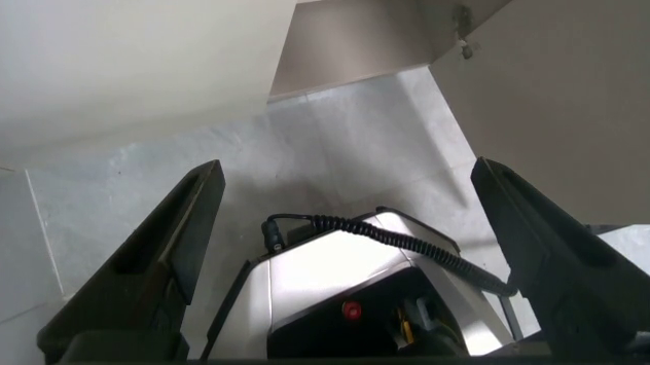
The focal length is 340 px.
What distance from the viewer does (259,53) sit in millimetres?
391

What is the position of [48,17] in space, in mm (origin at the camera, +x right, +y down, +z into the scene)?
(-187, -112, 227)

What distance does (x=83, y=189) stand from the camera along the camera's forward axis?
24.18 inches

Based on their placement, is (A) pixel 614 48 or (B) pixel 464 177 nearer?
(A) pixel 614 48

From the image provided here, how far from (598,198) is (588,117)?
0.450ft

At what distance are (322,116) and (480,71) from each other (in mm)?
342

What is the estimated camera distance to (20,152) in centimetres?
44.6

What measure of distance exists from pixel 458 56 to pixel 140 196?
685 mm

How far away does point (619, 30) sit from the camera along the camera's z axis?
42.9cm

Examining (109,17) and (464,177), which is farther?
(464,177)

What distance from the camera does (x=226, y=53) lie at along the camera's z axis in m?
0.365

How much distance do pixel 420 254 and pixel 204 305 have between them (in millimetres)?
426

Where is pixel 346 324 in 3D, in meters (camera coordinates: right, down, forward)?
(0.031, 0.209, 0.490)

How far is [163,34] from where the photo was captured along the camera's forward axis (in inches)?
11.40

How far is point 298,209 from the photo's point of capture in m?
0.734

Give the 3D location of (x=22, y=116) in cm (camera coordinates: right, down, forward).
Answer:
(-31.8, -6.9, 34.9)

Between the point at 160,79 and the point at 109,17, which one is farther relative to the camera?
the point at 160,79

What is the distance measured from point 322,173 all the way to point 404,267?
314 millimetres

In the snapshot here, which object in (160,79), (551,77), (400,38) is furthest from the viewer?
(400,38)

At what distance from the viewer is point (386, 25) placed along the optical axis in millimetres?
717

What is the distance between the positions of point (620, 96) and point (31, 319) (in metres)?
0.910

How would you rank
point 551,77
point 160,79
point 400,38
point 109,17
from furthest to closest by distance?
point 400,38
point 551,77
point 160,79
point 109,17

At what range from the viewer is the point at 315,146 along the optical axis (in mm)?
769
